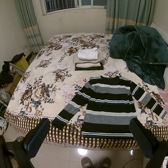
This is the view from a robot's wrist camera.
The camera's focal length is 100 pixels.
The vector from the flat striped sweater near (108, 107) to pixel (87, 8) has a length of 1720mm.
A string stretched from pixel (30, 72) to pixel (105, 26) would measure 1536mm.
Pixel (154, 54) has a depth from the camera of 832mm.
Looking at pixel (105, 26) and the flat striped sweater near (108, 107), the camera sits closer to the flat striped sweater near (108, 107).
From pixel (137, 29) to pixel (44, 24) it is 1826mm.
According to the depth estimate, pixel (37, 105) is 783mm from the camera.
